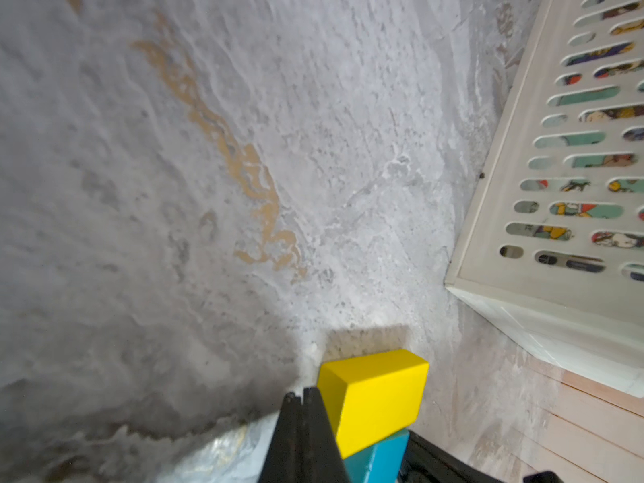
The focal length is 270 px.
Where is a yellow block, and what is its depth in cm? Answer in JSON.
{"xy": [372, 388], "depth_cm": 10.6}
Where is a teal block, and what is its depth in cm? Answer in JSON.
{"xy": [372, 465], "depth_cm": 11.4}
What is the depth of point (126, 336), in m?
0.065
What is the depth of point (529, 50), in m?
0.169
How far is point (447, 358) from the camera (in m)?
0.183
